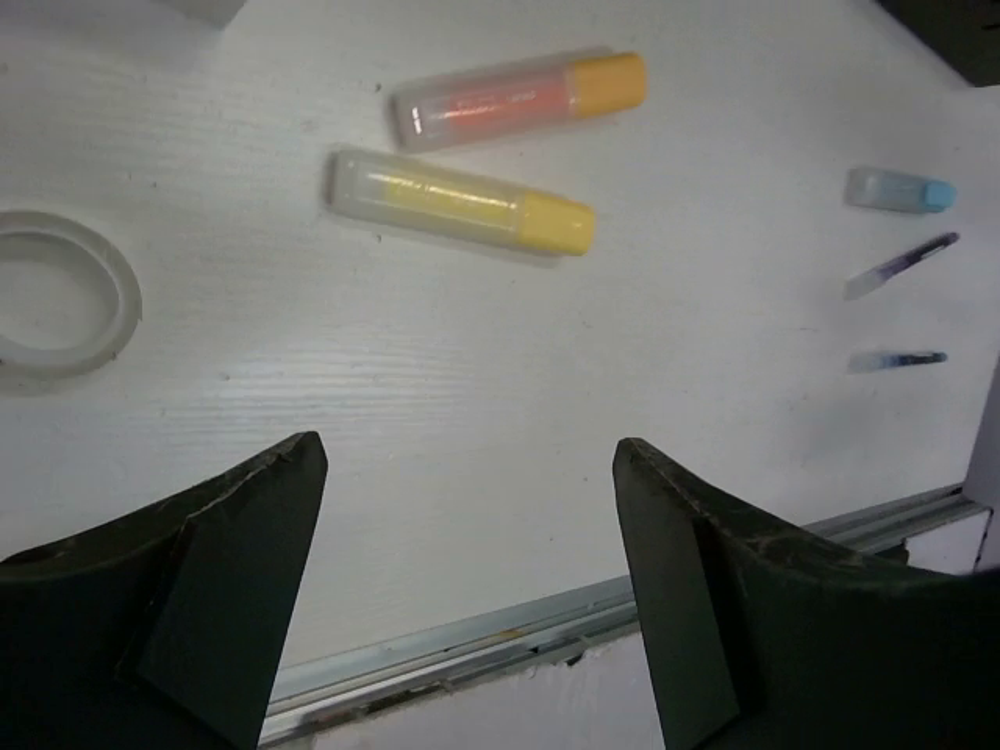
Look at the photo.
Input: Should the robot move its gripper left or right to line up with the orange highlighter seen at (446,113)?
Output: Left
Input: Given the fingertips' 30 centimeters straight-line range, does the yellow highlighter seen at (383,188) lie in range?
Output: Yes
